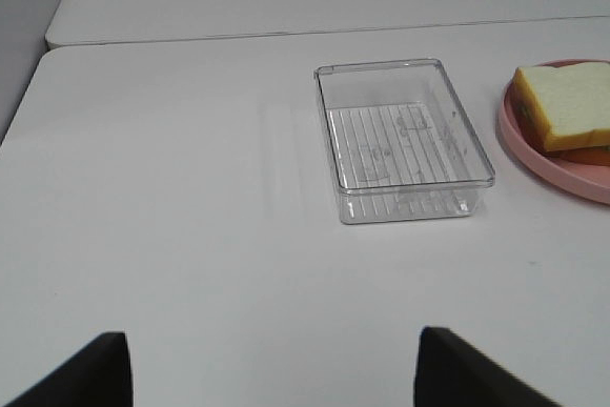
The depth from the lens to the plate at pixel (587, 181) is 461 mm.
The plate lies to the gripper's right.
